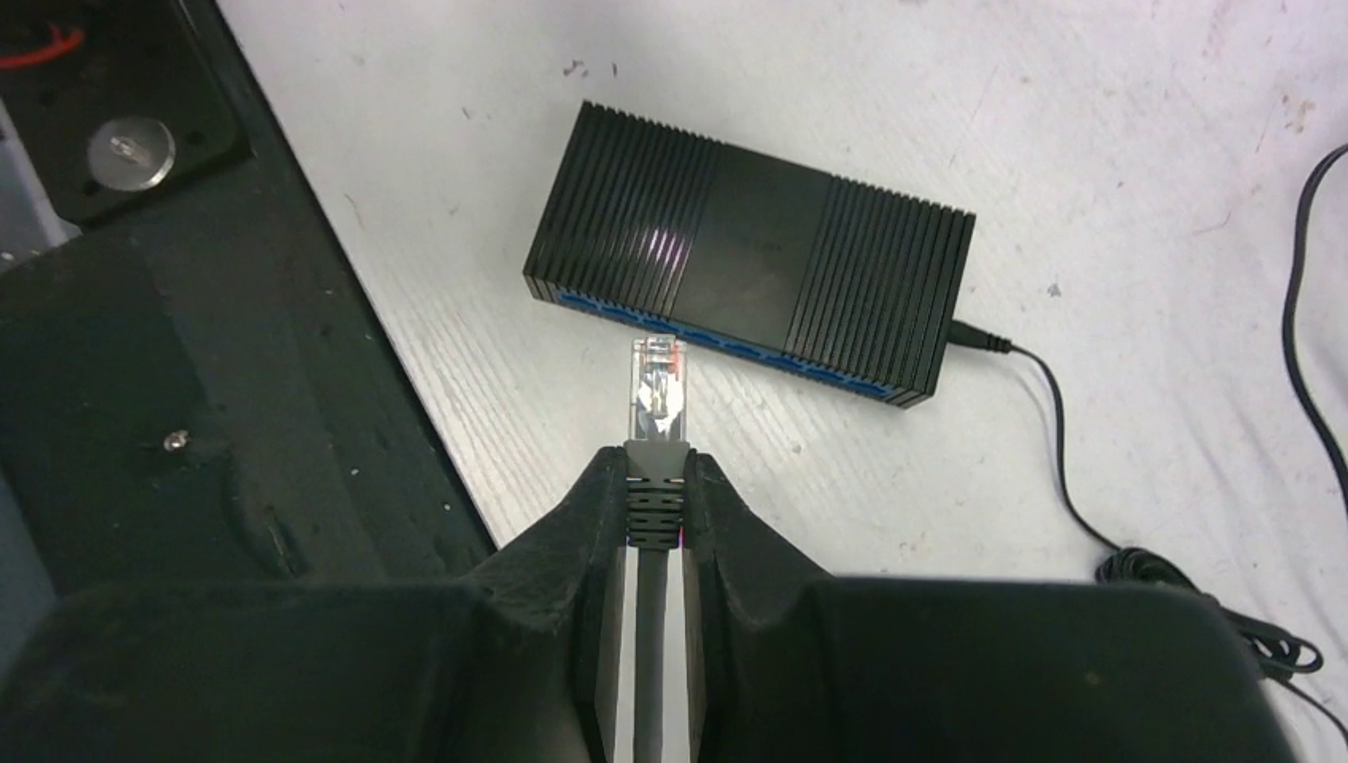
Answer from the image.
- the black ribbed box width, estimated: 7 centimetres
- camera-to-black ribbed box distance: 23 centimetres
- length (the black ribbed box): 14 centimetres
